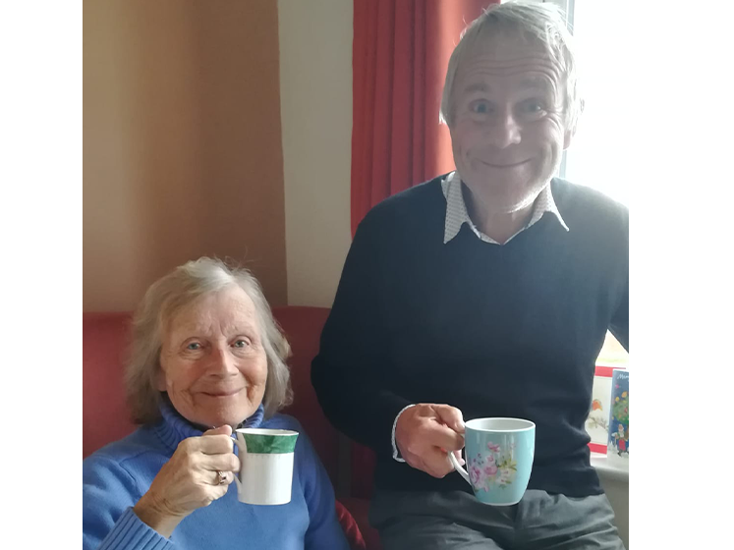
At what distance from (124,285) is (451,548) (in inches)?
23.8

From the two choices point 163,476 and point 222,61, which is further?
point 222,61

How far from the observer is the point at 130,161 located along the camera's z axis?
988 mm

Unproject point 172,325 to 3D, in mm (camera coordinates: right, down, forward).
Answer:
(-274, 71, 943)

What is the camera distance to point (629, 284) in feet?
2.98

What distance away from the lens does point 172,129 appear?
39.9 inches

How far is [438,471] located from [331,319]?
0.28 m

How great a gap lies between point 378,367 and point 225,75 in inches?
20.2

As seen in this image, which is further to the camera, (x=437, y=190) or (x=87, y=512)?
(x=437, y=190)

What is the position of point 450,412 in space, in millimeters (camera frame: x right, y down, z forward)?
(118, 194, 956)

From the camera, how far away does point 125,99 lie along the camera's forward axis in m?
0.98

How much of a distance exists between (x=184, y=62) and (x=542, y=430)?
765mm

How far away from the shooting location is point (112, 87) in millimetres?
974

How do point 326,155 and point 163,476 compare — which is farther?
point 326,155

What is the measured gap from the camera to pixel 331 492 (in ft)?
3.40

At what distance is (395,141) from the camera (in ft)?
3.39

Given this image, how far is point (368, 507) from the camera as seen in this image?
1.05m

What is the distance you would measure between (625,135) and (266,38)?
1.82ft

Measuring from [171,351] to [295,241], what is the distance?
0.26 metres

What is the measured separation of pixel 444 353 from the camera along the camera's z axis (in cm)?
99

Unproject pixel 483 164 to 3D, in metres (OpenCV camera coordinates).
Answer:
(0.17, -0.16, 0.97)
